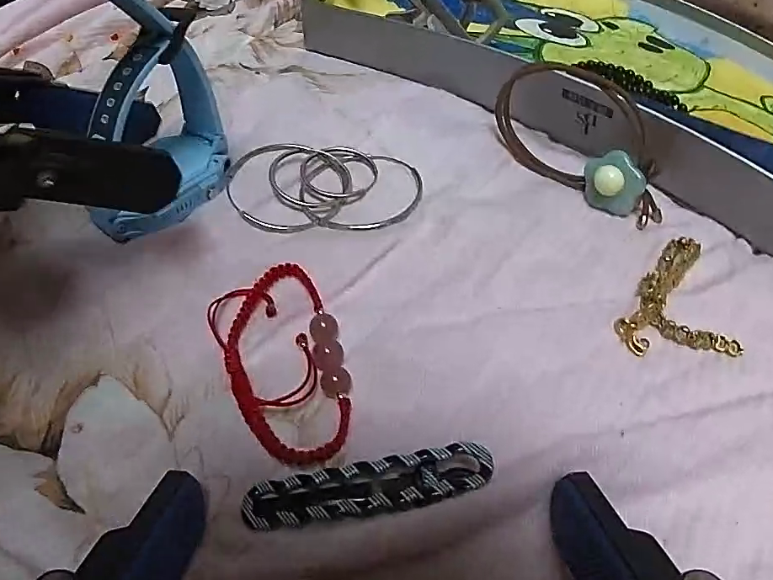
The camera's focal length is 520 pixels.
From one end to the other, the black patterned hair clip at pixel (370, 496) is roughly 2.3 inches.
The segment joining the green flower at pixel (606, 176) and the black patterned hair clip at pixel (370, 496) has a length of 5.5 inches.
